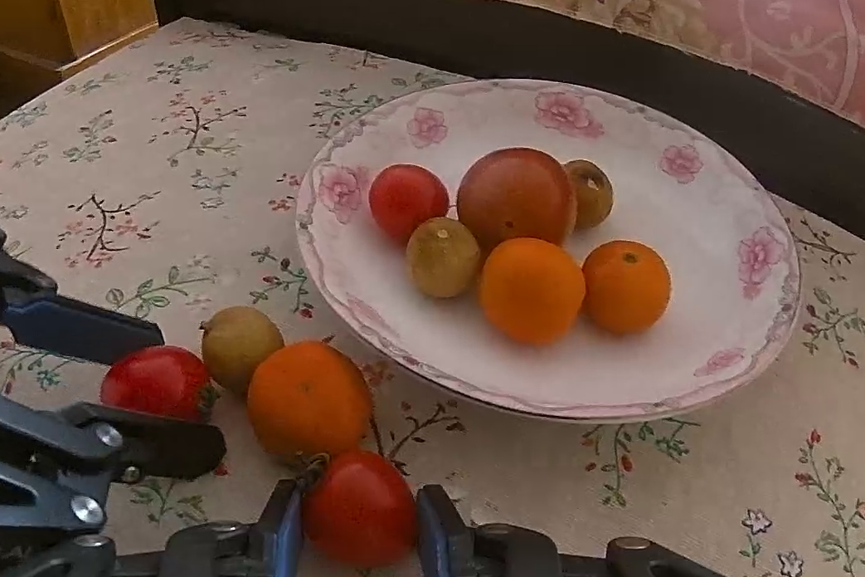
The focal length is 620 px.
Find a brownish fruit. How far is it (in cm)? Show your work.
Pixel: (241, 348)
Edges: (211, 378), (261, 312)
Apparent span = √((261 - 211)² + (378 - 312)²) = 83 px
Physical span ≈ 2.5 cm
Depth = focal length · physical span / apparent span = 620 · 2.5 / 83 = 18.7 cm
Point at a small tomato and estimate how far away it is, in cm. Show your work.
Pixel: (407, 202)
Edges: (375, 222), (436, 175)
Apparent span = √((436 - 375)² + (222 - 175)²) = 77 px
Physical span ≈ 2.7 cm
Depth = focal length · physical span / apparent span = 620 · 2.7 / 77 = 21.7 cm
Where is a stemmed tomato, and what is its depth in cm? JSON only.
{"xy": [360, 510], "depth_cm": 13.4}
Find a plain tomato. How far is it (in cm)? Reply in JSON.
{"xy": [157, 383], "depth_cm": 17.5}
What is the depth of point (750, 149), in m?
0.244
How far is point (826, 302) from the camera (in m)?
0.200
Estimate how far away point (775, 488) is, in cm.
15.9
